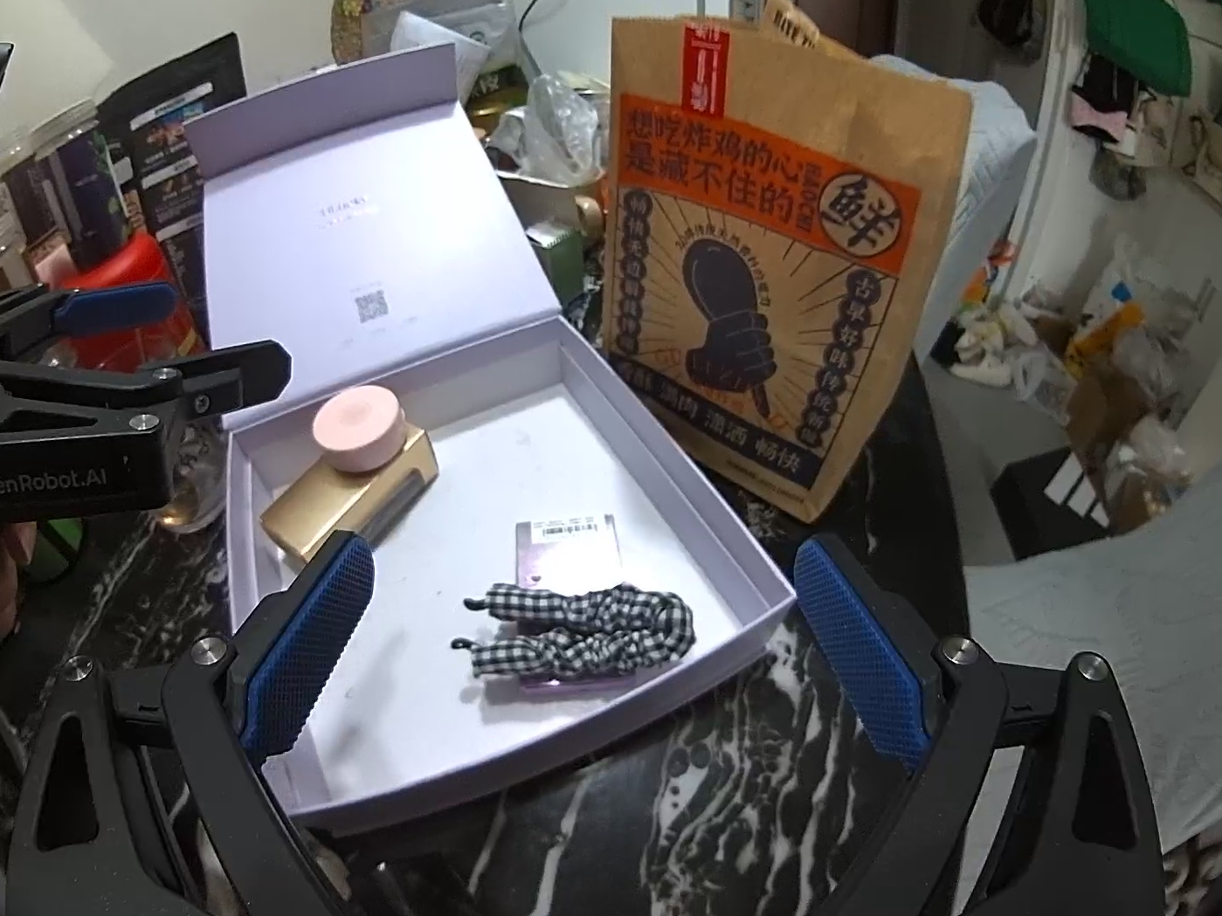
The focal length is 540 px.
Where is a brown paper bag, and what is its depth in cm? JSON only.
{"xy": [770, 274], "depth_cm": 22.1}
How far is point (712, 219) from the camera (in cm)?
22.7
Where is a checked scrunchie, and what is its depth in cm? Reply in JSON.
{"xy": [588, 627], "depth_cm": 20.2}
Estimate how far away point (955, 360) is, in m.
1.429
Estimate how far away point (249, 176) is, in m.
0.334
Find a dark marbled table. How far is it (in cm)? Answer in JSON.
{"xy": [684, 787], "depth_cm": 17.7}
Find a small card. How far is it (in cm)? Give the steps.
Position in the image: (568, 546)
Edges: (516, 560), (620, 549)
Size in pixels = √((620 − 516)² + (560 − 549)²) = 105 px
Physical size ≈ 5.0 cm
Distance from the camera = focal length × physical size ÷ size in pixels = 540 × 5.0 ÷ 105 = 25.7 cm
